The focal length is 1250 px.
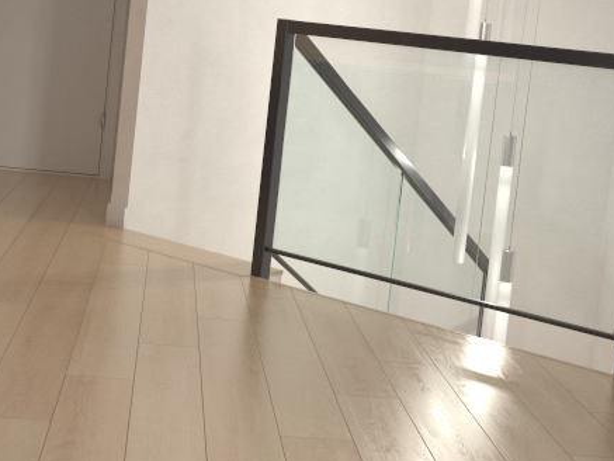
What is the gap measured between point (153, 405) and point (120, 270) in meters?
1.60

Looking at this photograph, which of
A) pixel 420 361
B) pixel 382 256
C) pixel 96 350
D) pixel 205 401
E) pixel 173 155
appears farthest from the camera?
pixel 173 155

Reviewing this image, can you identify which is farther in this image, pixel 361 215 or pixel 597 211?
pixel 361 215

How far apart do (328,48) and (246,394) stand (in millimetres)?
1698

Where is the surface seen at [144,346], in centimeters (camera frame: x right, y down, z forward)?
(-48, 34, 371)

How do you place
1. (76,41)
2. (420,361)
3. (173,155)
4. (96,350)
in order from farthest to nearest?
(76,41) > (173,155) > (420,361) > (96,350)

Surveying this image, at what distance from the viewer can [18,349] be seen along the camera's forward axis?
3.55 metres

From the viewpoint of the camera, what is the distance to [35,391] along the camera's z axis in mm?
3191

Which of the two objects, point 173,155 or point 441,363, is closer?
point 441,363

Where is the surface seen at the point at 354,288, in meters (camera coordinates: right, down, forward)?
(0.21, 0.25, 5.41)

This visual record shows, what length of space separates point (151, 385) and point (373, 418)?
1.93 ft

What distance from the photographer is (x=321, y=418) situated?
3.22 m

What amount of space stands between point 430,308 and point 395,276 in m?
1.47

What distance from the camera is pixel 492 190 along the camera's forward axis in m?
4.22

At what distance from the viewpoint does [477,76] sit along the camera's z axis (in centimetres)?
422

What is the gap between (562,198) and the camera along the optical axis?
13.3ft

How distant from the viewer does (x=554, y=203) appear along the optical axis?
13.4ft

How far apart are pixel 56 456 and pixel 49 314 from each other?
1.25 metres

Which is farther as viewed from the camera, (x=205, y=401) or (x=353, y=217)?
(x=353, y=217)

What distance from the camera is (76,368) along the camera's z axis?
3417 mm

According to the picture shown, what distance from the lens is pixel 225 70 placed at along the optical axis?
592cm

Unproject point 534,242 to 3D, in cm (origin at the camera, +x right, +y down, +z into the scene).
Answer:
(75, 4, 413)

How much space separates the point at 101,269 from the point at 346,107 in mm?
1097
